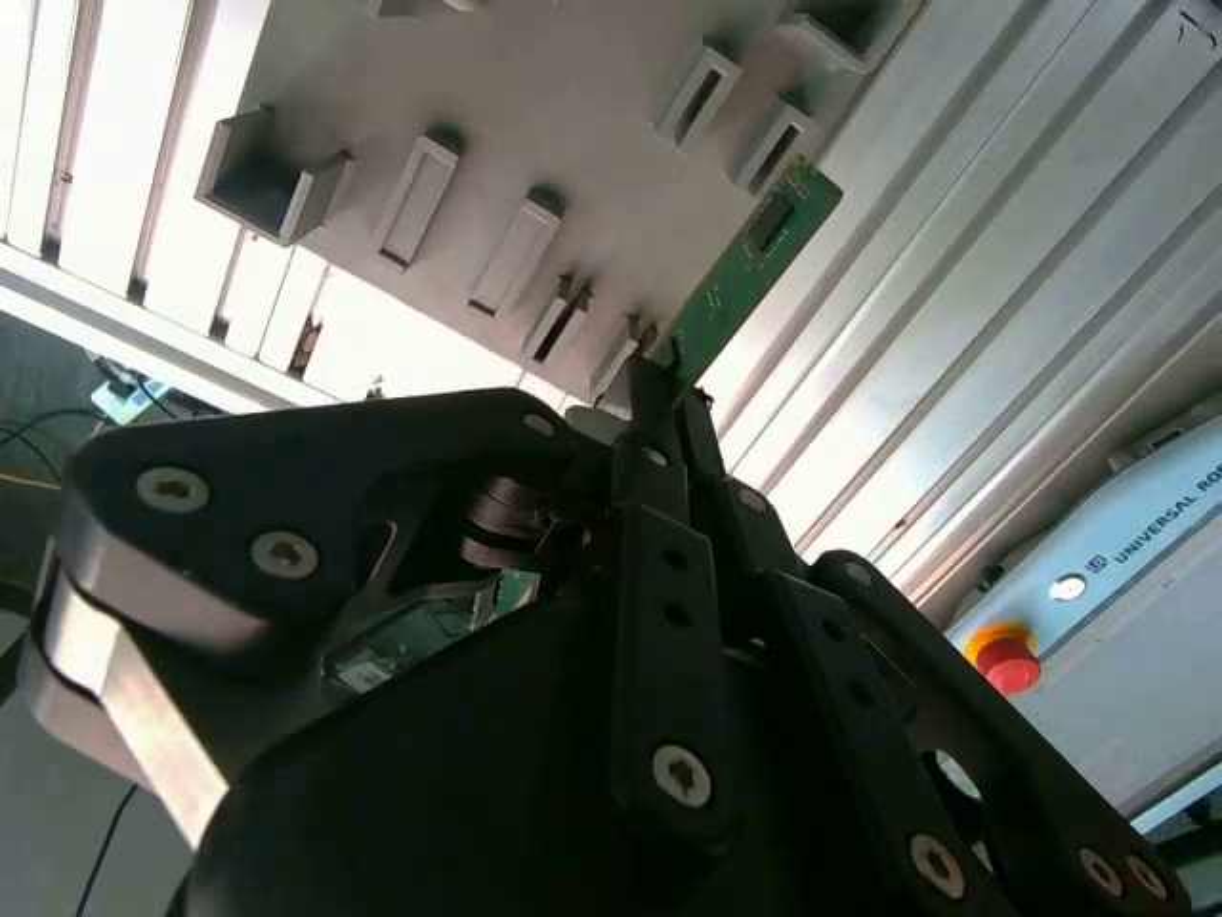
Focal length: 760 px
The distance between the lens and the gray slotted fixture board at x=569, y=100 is 299 millimeters.
